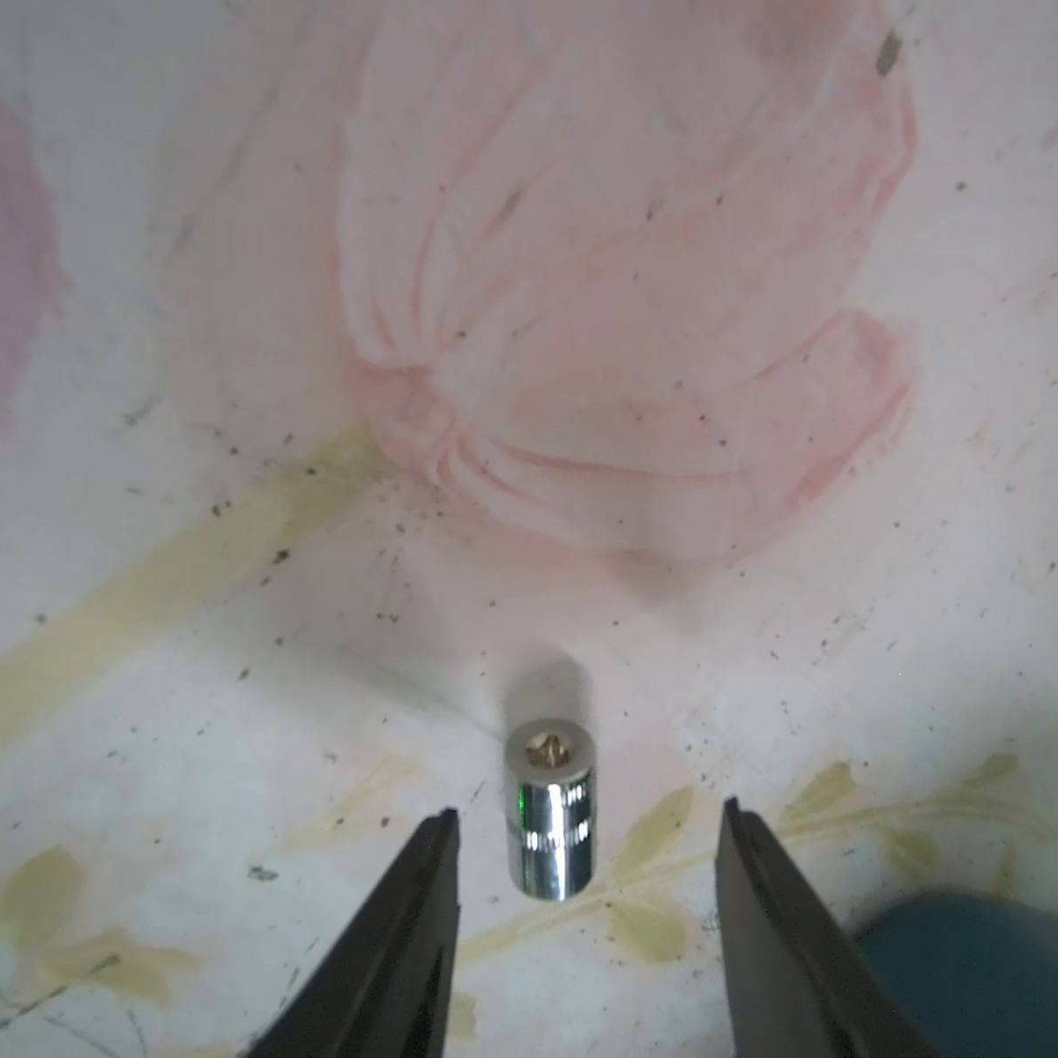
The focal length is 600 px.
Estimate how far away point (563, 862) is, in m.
0.111
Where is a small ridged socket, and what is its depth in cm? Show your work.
Location: (552, 751)
Endpoints: (506, 810), (595, 808)
Apparent size = sqrt((595 - 506)**2 + (810 - 808)**2) = 89 px
Physical size ~ 1.6 cm
Depth = focal length * physical size / apparent size = 600 * 1.6 / 89 = 10.8 cm
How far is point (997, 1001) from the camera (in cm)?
13.9
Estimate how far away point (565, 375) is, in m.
0.103
